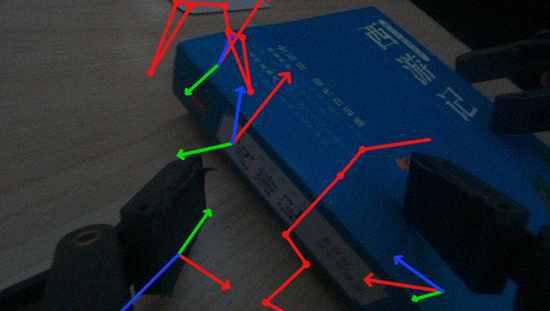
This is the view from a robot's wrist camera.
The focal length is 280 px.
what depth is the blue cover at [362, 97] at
5 inches
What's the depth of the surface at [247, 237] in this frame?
5 inches
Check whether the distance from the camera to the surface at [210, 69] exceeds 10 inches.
no
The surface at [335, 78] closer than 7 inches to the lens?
yes
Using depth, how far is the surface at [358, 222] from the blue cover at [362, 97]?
3 inches
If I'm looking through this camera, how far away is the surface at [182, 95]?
5 inches
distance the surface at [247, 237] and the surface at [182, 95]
3 inches
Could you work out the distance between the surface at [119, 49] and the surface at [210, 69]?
3 inches
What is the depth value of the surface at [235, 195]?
5 inches
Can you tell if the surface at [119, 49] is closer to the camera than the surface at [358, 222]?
no
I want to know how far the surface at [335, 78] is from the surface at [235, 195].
3 inches
